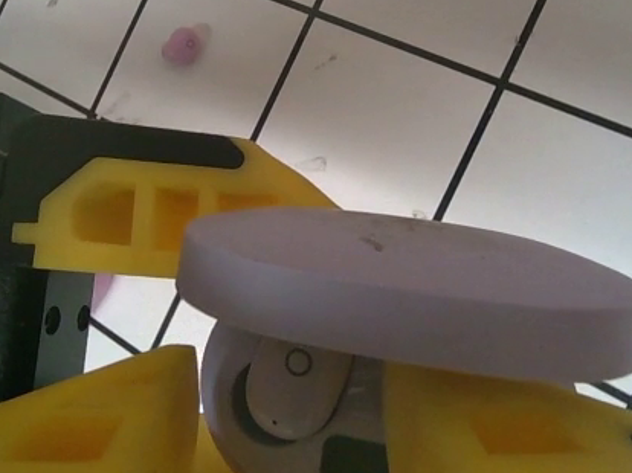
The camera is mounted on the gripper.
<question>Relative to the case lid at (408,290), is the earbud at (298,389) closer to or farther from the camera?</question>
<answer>farther</answer>
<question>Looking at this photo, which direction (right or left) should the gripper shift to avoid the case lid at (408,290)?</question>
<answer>left</answer>
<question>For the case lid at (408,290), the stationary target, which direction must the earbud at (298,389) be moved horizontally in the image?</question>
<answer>right</answer>
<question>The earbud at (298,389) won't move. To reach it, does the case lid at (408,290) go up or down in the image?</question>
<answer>down</answer>
